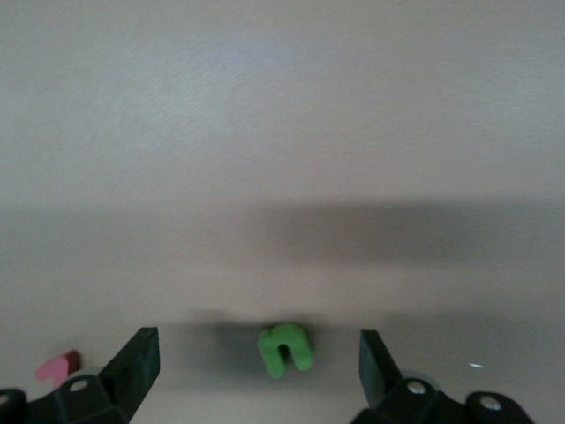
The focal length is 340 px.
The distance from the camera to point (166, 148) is 17.0 cm.
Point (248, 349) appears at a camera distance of 18.2 cm.
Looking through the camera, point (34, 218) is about 17.9 cm away.
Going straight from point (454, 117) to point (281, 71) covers 8.4 cm.
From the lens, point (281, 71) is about 16.1 cm away.
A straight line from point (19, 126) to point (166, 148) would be 7.8 cm long.
